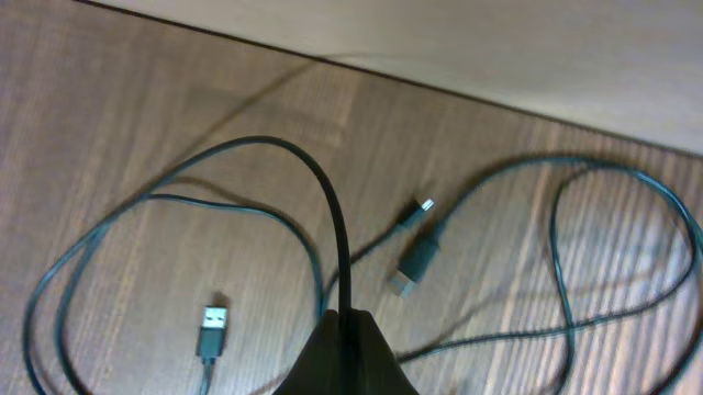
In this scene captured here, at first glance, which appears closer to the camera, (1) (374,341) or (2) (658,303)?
(1) (374,341)

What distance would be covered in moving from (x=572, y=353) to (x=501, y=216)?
92mm

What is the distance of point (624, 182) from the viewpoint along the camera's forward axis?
21.1cm

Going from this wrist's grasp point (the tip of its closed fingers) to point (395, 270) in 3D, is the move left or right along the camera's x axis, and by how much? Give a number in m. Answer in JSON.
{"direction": "right", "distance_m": 0.029}

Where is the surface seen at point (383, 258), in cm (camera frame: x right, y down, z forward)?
(2.2, 3.7, 21.5)

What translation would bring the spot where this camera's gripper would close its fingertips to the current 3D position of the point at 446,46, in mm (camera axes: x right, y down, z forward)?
(44, -101, 61)

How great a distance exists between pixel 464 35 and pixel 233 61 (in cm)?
14.2

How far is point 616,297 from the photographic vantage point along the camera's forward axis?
0.688 ft

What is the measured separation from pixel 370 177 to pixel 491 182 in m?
0.073

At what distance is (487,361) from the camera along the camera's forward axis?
211 millimetres

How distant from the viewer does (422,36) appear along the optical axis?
0.153m

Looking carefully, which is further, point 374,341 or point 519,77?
point 519,77

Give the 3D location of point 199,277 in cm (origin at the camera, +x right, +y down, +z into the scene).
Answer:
(-9.1, 4.9, 21.8)

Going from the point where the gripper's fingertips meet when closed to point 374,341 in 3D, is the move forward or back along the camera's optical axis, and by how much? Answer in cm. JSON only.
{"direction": "back", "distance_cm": 2.2}

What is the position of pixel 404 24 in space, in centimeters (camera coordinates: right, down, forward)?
(2.4, -7.2, 14.8)

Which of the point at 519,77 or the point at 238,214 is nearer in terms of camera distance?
the point at 519,77

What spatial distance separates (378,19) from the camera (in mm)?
149

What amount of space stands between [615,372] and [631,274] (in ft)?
0.192

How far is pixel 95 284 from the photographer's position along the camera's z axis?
220 mm

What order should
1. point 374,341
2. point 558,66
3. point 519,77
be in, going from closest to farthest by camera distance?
point 374,341
point 558,66
point 519,77

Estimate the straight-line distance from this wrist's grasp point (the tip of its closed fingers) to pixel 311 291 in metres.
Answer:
0.125

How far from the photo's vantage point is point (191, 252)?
218 mm

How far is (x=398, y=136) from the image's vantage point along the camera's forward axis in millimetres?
216

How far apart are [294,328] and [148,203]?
0.119 metres

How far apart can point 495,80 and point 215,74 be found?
0.533 ft

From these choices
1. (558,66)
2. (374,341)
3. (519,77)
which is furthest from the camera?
(519,77)

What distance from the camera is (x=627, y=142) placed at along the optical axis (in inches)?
8.28
